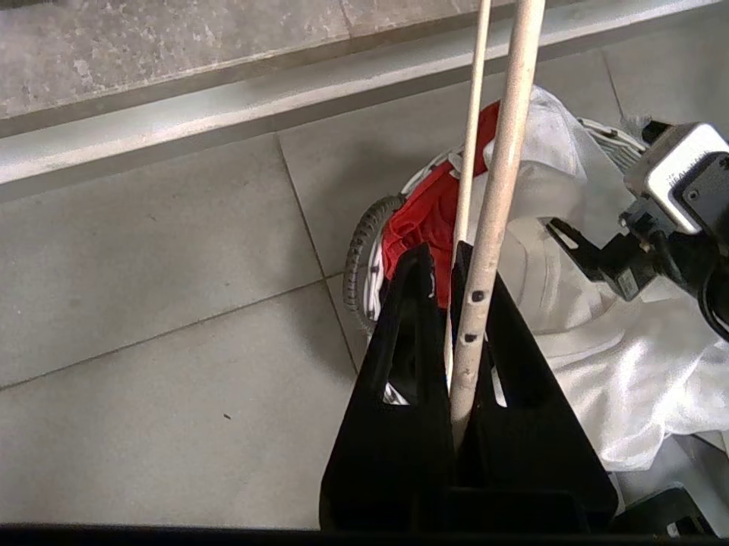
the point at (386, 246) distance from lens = 457 millimeters
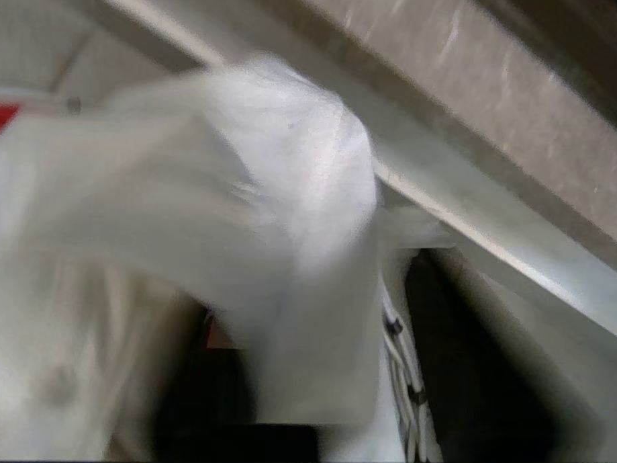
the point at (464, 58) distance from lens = 349 millimeters
